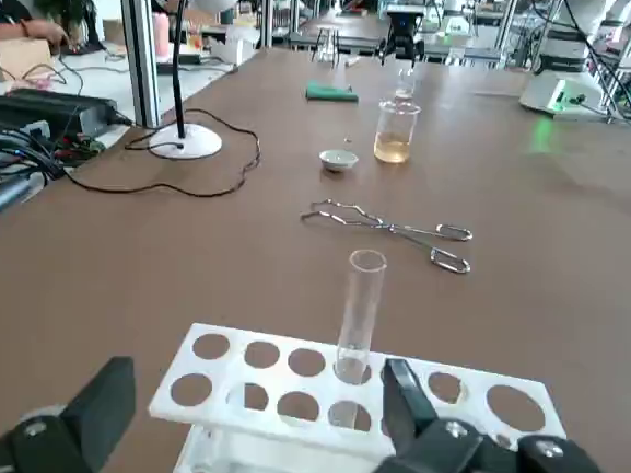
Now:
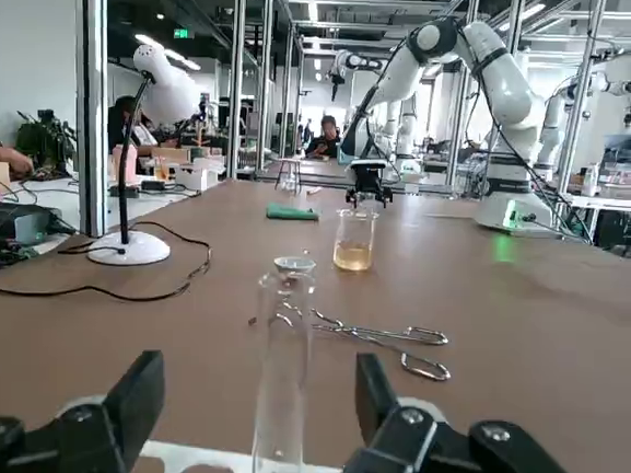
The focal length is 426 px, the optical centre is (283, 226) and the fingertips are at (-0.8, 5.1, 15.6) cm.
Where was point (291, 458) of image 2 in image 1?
[363, 347]
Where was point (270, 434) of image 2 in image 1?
[352, 334]
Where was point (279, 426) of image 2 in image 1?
[358, 329]
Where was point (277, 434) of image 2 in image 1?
[357, 334]
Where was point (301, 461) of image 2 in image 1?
[368, 350]
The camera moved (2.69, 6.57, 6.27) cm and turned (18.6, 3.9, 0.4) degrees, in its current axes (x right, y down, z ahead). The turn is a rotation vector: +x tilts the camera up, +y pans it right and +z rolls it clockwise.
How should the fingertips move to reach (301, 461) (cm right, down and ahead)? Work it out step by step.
Same point in image 1: (368, 350)
Lens distortion: small
Corrected for the turn = (368, 350) rotated by (-18.6, -3.9, -0.4) degrees = (351, 519)
Shift in y = 519 − 461 = 58 px
Pixels from centre = 519 − 226 = 293 px
Depth = (focal length × move down − pixels from centre × move ahead) / shift = (426 × 6.57 − 293 × 6.27) / 58 = (2798.82 − 1837.11) / 58 = 961.71 / 58 = 16.6 cm
Right of the camera = (x − centre x) × depth / focal length = (301 − 283) × 16.6 / 426 = 0.7 cm
Down from the camera = (y − centre y) × depth / focal length = (461 − 226) × 16.6 / 426 = 9.2 cm
From the fingertips = (right, down, depth) − fingertips = (0.7, 9.2, 16.6) − (-0.8, 5.1, 15.6) = (1.5, 4.1, 1.0) cm
Would the fingertips close on that exact spot? no
